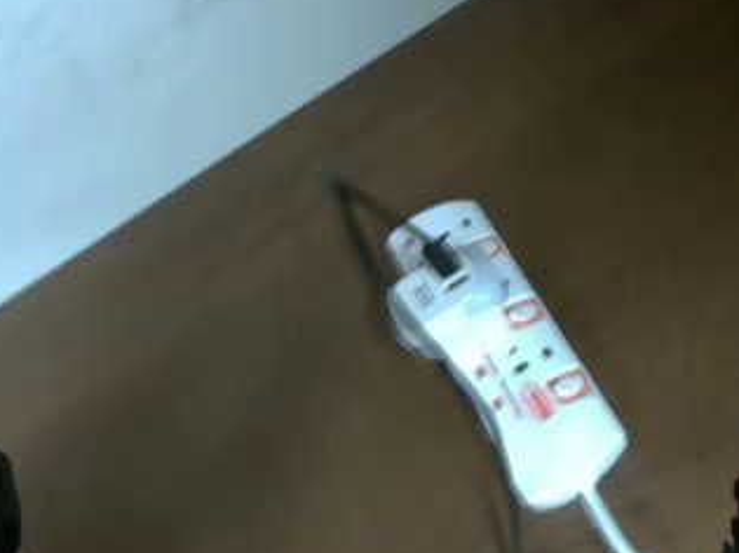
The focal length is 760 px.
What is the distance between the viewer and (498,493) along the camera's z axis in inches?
17.55

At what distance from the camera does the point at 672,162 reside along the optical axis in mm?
498

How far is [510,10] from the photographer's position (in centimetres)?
62.4

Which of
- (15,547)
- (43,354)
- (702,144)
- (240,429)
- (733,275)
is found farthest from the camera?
(43,354)

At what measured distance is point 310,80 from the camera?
648mm

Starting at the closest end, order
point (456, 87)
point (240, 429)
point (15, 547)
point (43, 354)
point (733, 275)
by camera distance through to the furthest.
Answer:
point (15, 547) < point (733, 275) < point (240, 429) < point (456, 87) < point (43, 354)

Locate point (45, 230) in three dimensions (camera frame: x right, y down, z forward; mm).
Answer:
(-278, -40, 660)

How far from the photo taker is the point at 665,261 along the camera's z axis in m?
0.468

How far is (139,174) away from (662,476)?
472mm

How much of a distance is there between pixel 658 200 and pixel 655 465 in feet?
0.562

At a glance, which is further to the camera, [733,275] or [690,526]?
[733,275]

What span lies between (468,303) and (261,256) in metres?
0.217

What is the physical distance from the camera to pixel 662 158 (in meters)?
0.501

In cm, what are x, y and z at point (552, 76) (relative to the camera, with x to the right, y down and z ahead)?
(14.1, -15.5, 57.3)

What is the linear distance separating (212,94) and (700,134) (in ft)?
1.234

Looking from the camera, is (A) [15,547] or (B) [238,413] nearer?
(A) [15,547]

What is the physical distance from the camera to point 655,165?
0.502 metres

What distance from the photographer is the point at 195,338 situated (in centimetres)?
59.3

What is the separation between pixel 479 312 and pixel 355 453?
0.410ft

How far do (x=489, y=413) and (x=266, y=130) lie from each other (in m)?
0.344

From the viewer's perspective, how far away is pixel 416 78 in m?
0.631

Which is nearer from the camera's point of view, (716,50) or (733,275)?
(733,275)

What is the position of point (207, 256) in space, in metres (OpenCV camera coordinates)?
(-0.132, -0.017, 0.628)
